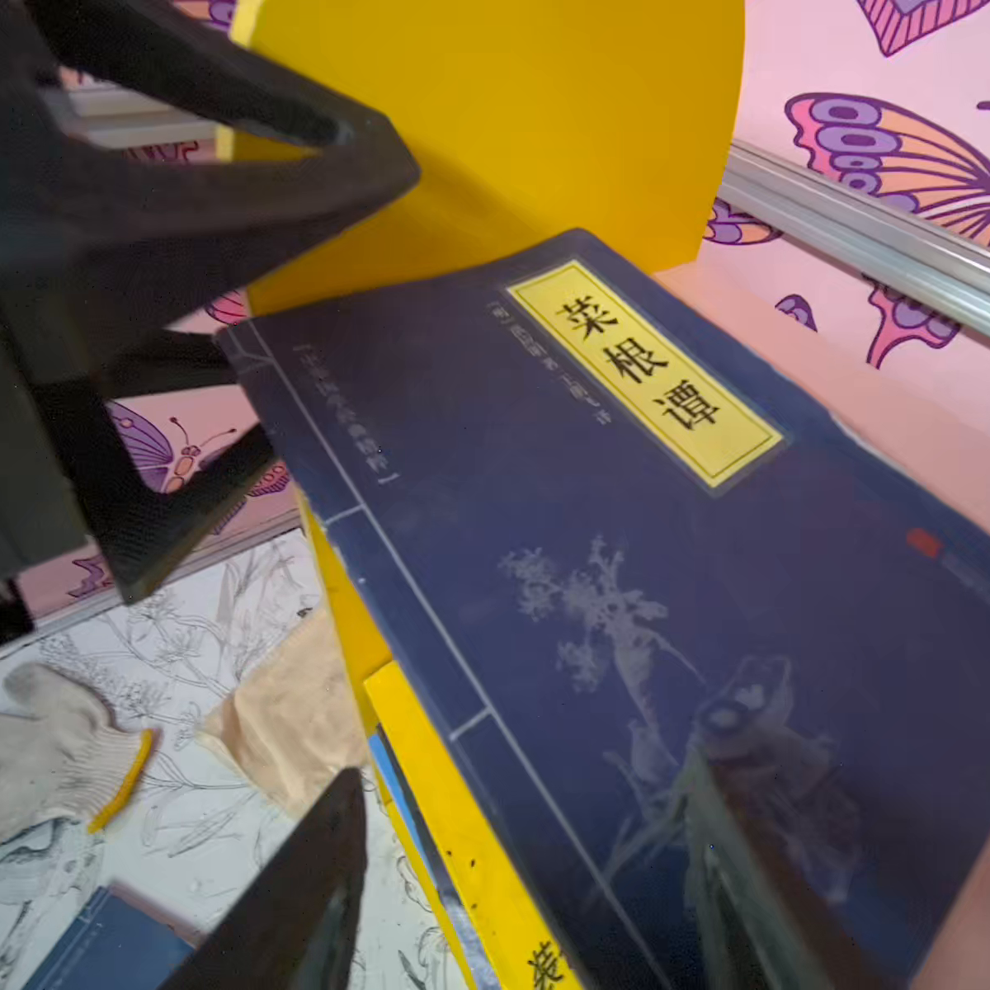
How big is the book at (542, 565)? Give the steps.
True span ≈ 19.6 cm
Edge pixels: (233, 327), (960, 888)
Span in the image = √((960 - 233)² + (888 - 327)²) = 918 px
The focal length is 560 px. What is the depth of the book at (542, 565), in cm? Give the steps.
Distance from the camera = focal length × true span / span in the image = 560 × 19.6 / 918 = 12.0 cm
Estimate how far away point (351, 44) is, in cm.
13.0
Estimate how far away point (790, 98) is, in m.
0.38
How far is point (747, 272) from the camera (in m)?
0.45
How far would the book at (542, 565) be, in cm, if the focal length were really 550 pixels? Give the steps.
Distance from the camera = focal length × true span / span in the image = 550 × 19.6 / 918 = 11.7 cm
